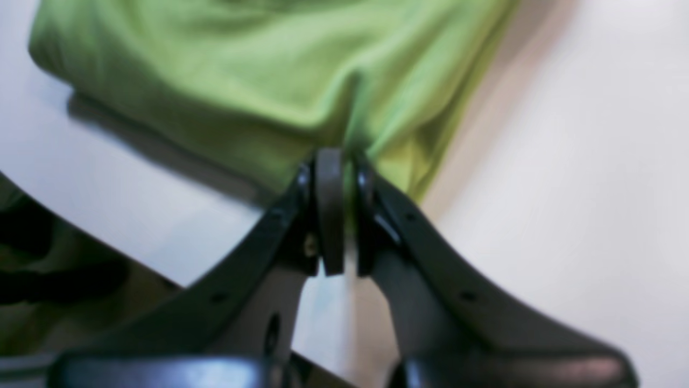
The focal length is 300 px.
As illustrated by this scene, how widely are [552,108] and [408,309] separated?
12.7cm

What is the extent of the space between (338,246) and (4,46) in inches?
11.45

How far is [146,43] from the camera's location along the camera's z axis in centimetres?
12.5

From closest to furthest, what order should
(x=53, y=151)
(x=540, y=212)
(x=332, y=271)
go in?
(x=332, y=271) < (x=540, y=212) < (x=53, y=151)

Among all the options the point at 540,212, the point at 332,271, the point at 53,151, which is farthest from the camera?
the point at 53,151

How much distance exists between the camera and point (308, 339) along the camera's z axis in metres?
0.14

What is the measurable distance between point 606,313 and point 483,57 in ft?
0.42

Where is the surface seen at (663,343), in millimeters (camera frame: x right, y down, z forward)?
(129, 60, 116)

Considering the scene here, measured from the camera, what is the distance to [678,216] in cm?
12.4

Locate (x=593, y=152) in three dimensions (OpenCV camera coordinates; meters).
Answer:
(0.113, -0.019, 0.133)

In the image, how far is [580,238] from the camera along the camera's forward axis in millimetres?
128

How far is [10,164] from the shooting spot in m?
0.18

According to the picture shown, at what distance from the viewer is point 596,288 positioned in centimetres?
12.3

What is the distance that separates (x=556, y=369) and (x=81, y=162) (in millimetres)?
231

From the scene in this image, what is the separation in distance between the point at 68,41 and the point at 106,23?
0.03 meters

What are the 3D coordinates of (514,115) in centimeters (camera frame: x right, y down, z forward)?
(8.2, -3.8, 14.2)

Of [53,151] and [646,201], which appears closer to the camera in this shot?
[646,201]

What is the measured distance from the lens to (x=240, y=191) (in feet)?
0.51

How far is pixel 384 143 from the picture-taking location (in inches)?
4.52

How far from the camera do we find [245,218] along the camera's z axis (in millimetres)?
150

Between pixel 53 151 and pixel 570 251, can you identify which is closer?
pixel 570 251

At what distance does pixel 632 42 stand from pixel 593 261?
0.350 ft
